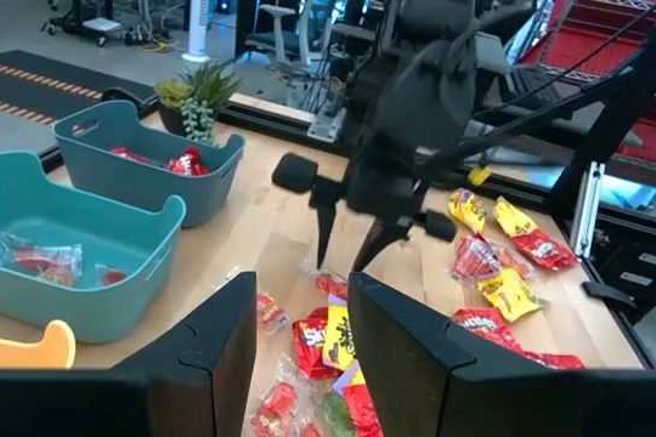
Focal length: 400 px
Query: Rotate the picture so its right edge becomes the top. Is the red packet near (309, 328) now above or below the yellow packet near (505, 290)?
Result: below
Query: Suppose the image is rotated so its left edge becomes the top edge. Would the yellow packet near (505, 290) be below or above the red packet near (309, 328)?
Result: below
